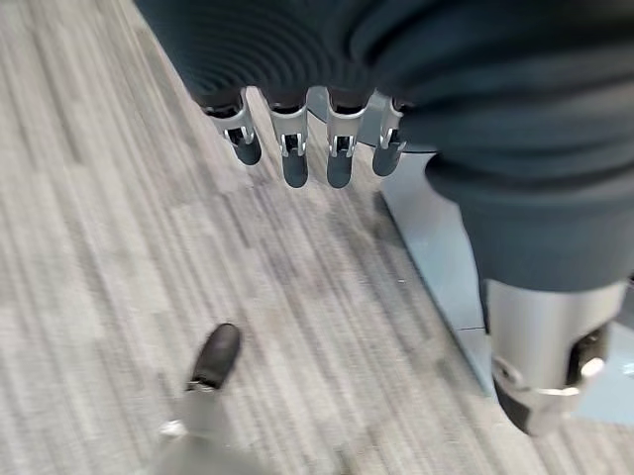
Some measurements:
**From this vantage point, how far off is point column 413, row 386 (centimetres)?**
60.2 centimetres

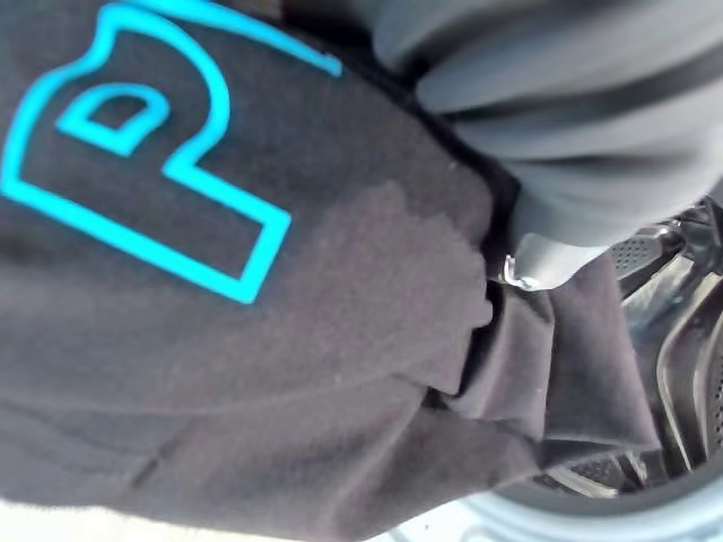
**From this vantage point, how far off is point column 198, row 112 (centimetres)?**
6.4 centimetres

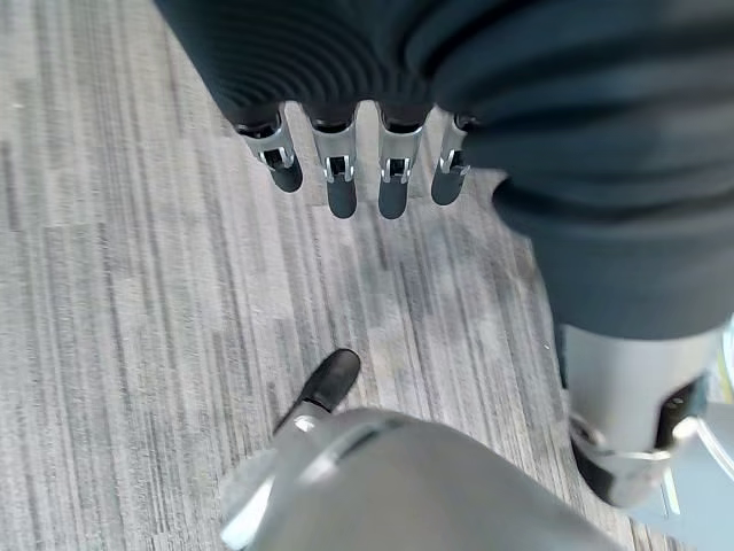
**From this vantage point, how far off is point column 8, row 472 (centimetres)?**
43.4 centimetres

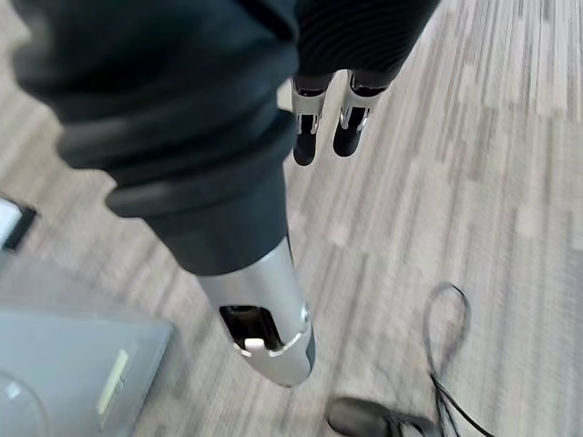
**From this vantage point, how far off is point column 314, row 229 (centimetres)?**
66.3 centimetres

